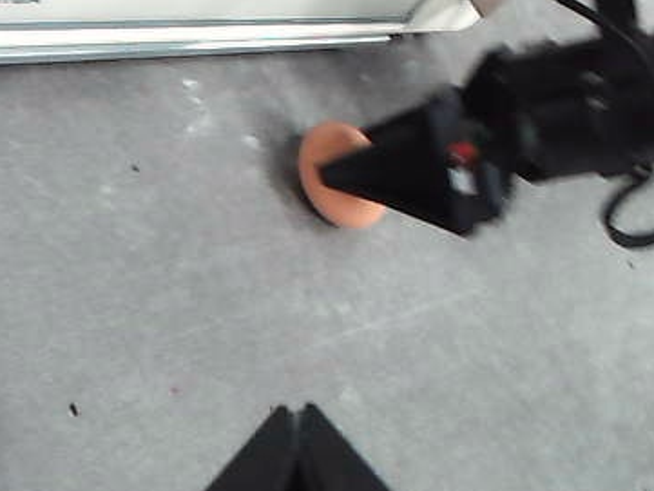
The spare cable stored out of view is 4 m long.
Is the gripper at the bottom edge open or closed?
Closed, or very nearly

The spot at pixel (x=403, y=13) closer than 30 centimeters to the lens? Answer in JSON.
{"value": false}

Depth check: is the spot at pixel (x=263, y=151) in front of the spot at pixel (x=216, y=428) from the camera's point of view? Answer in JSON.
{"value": false}

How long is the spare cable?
The spare cable is 4 m long.

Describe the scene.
A black robot arm reaches in from the right, with its pointed tip at an orange-brown, egg-shaped object on a grey surface. A white object with a metallic-looking edge runs along the top, and a few small dark specks are scattered on the surface. The dark finger tips of another gripper show at the bottom edge.

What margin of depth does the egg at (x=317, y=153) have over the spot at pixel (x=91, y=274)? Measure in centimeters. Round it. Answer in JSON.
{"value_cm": 8}

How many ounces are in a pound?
There are 16 ounces in a pound.

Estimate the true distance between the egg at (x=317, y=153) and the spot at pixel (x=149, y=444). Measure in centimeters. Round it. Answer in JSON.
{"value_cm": 17}

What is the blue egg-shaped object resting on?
The egg-shaped object is orange-brown, not blue, and it is on a grey surface.

